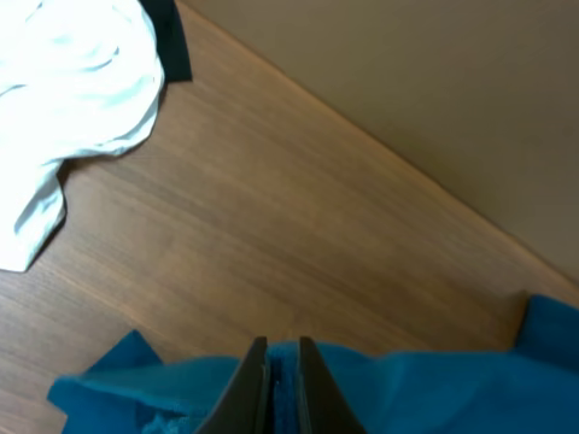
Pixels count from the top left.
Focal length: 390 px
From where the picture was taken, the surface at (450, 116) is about 48.7 centimetres away.
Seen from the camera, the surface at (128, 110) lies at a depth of 43.4 centimetres.
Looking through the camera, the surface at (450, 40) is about 40.3 centimetres away.
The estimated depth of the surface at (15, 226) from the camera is 35.5 centimetres.
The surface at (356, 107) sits 54.7 centimetres from the camera.
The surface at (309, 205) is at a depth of 50.6 centimetres.
